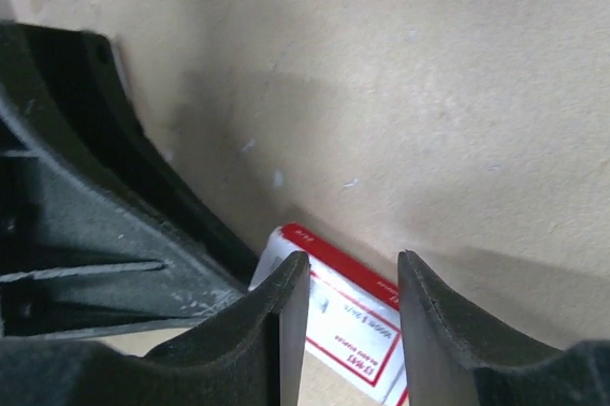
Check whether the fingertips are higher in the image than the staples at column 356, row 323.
yes
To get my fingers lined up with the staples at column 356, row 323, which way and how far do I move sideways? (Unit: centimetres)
right: 0.1 cm
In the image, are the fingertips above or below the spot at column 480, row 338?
above
